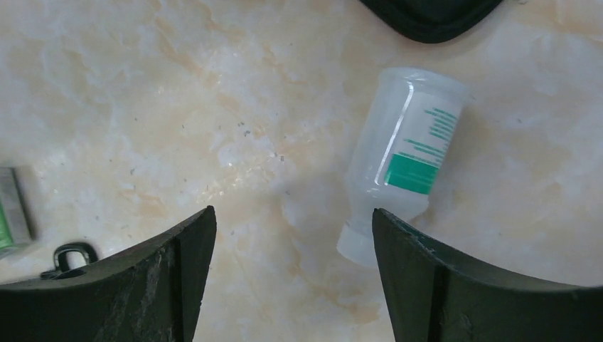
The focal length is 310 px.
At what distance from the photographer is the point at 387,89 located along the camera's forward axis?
0.149 metres

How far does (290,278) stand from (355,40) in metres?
0.155

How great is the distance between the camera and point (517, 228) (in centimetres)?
17.9

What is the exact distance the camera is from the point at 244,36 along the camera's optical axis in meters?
0.193

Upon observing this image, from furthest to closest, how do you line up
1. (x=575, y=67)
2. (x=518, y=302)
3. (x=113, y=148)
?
(x=113, y=148) → (x=575, y=67) → (x=518, y=302)

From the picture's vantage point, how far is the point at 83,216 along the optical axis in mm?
224

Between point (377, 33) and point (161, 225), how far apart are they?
18.9cm

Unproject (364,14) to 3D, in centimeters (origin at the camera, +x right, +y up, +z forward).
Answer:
(3.7, 9.4, 18.1)

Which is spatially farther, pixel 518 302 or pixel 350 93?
pixel 350 93

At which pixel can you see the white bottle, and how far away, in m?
[404, 153], 0.142 m

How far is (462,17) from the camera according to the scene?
159 mm

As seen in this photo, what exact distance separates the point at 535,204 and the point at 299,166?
0.140 m

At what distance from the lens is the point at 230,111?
7.84 inches

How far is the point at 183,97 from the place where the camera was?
20.3 centimetres

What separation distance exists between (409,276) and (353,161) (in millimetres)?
81

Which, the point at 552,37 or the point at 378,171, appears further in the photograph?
the point at 552,37

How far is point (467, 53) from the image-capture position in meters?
0.174

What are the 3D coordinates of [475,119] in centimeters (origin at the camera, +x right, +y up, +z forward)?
(10.1, 3.1, 17.7)
